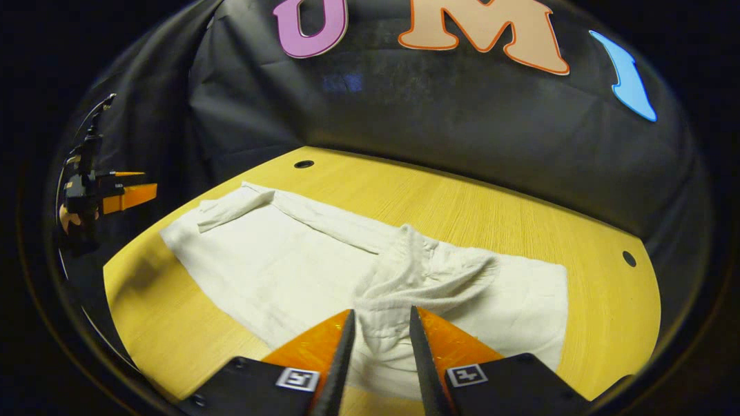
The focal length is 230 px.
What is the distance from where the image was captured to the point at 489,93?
36.4 centimetres

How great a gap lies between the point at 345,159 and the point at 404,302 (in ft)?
1.81

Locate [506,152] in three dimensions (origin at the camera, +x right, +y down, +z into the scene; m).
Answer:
(0.309, -0.148, 0.428)

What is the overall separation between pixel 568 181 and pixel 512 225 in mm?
234

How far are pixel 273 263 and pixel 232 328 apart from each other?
0.402ft

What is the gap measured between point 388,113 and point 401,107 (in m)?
0.04

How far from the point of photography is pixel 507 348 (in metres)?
0.14

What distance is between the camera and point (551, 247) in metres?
0.29

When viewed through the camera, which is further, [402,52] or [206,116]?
[206,116]

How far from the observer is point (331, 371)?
0.07 m

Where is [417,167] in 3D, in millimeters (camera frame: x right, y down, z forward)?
(128, -123, 580)

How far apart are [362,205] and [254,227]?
20.8 cm

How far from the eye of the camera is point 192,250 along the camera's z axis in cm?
30.1

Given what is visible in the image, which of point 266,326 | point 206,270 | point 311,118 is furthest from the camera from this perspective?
point 311,118

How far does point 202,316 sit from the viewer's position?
19.9 centimetres

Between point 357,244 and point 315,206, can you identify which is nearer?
point 357,244

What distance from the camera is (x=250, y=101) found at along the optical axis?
2.292ft

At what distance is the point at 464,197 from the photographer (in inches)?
17.61

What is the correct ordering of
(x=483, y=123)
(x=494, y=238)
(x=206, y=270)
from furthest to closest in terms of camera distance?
1. (x=483, y=123)
2. (x=494, y=238)
3. (x=206, y=270)

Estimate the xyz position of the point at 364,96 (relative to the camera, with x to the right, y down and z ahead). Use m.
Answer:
(-0.017, -0.321, 0.503)

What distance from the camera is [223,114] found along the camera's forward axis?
73.9 cm

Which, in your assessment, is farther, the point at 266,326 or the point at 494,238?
the point at 494,238

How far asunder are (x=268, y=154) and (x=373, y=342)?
923mm
